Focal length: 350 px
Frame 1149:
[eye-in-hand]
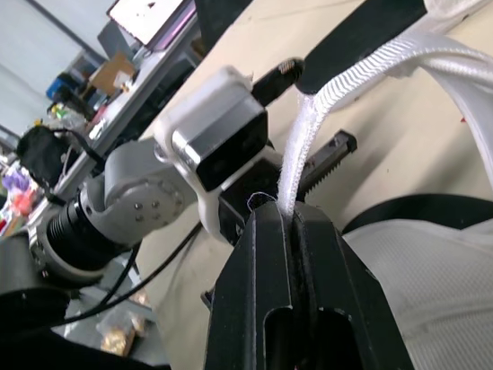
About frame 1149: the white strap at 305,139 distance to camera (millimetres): 91
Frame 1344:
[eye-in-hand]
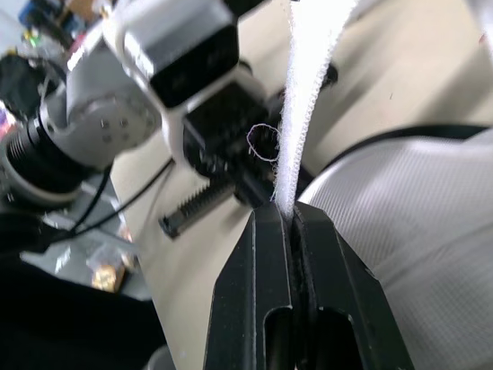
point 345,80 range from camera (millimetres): 251
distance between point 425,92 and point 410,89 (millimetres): 11
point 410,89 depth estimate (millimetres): 208
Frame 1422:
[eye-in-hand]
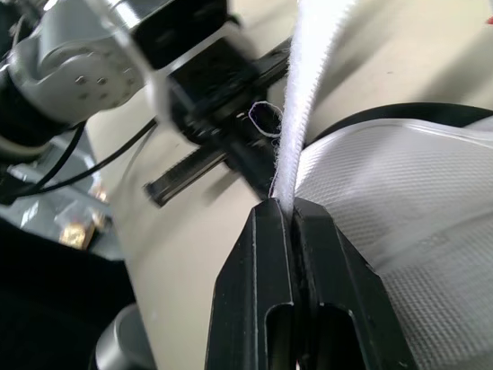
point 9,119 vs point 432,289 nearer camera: point 432,289
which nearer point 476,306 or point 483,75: point 476,306
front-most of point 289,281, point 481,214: point 289,281
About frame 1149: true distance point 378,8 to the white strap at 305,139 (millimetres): 311
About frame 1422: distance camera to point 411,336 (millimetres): 71
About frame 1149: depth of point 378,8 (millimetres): 334
